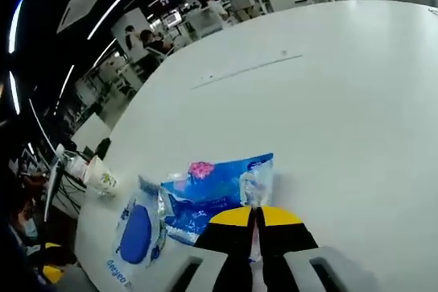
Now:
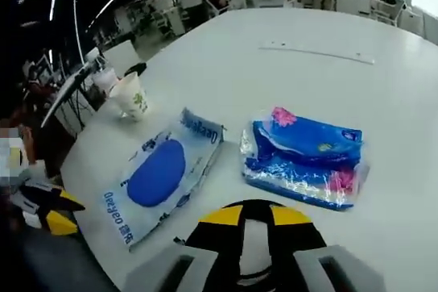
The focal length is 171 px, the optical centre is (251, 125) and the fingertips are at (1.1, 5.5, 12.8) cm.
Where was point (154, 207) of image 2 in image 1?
[140, 262]
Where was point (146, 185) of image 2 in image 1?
[131, 247]
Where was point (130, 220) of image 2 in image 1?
[129, 277]
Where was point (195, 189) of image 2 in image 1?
[161, 241]
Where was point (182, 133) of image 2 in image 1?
[143, 197]
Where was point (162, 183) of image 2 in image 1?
[140, 242]
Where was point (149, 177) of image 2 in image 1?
[131, 240]
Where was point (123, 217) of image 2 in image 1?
[125, 276]
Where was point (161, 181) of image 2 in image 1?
[139, 241]
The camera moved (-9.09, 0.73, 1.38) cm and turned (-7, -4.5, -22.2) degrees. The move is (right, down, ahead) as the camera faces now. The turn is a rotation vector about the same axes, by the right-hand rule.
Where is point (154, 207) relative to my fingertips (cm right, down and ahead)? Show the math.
Match in image 1: (140, 262)
Lens distortion: too large to triangulate
Depth by eye ≈ 16.7 cm
Right of the camera ≈ -11.9 cm
Down from the camera ≈ 10.0 cm
From the fingertips = (right, down, depth) - fingertips = (-11.9, 10.0, 16.7) - (1.1, 5.5, 12.8) = (-13.0, 4.5, 3.9) cm
Between the fingers? no
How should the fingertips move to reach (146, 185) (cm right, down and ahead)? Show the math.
Match in image 1: (131, 247)
Lens distortion: too large to triangulate
Depth by eye ≈ 18.5 cm
Right of the camera ≈ -13.9 cm
Down from the camera ≈ 8.0 cm
From the fingertips = (right, down, depth) - fingertips = (-13.9, 8.0, 18.5) - (1.1, 5.5, 12.8) = (-15.0, 2.5, 5.7) cm
Between the fingers? no
